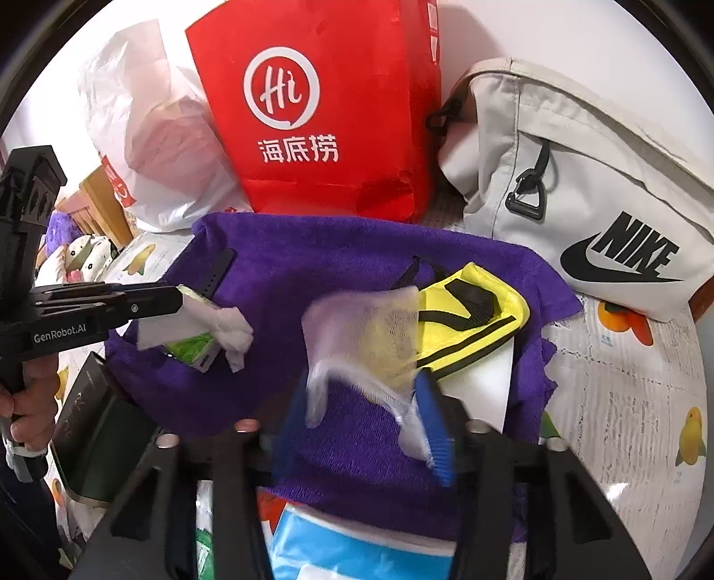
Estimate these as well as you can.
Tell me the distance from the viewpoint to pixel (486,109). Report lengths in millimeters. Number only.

156

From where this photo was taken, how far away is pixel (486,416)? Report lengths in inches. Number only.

4.6

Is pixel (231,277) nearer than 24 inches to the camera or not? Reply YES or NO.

YES

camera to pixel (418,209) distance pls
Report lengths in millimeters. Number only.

251

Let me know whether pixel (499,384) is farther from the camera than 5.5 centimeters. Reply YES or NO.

YES

